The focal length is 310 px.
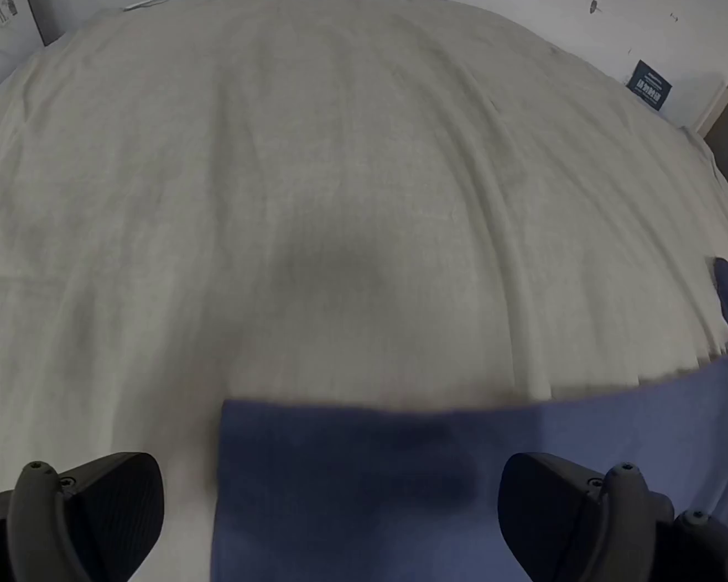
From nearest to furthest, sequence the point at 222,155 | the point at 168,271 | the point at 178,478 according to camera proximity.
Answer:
1. the point at 178,478
2. the point at 168,271
3. the point at 222,155

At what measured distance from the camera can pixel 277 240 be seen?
13.7 cm

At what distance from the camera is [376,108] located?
19.8cm

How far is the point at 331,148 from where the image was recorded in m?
0.17

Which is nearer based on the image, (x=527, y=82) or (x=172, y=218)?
(x=172, y=218)

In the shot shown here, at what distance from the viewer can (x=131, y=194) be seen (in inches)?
5.49

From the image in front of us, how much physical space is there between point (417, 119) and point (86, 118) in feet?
0.92

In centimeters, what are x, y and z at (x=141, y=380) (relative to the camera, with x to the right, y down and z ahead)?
(-8.8, 3.6, 10.1)

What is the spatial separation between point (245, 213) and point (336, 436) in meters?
0.11

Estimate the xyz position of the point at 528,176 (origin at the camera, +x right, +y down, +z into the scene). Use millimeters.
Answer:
(114, -79, 191)

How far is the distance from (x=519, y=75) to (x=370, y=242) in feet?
1.16

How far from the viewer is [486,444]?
111mm

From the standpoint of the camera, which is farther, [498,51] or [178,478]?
[498,51]

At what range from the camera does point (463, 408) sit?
11.8 cm

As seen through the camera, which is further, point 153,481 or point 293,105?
point 293,105

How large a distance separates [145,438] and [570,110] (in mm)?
472

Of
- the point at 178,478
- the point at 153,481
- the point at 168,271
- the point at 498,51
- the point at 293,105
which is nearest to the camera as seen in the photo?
the point at 153,481

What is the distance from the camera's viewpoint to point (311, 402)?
0.360 feet

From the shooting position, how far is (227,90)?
195 mm

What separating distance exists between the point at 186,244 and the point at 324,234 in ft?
0.21

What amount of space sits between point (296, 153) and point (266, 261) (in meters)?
0.07

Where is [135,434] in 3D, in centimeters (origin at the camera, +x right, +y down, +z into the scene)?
(-8.7, 5.6, 9.2)

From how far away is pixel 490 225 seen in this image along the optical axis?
163 millimetres
